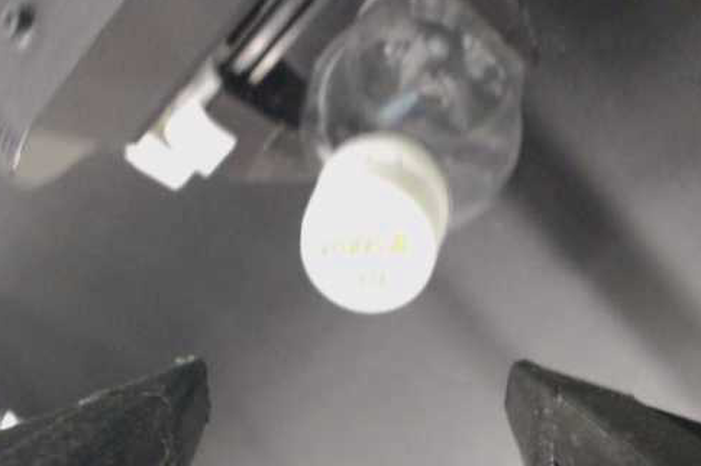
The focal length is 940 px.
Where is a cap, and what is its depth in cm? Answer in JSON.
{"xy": [377, 214], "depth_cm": 19.8}
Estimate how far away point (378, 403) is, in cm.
45.2
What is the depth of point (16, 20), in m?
0.193
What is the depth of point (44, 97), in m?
0.191
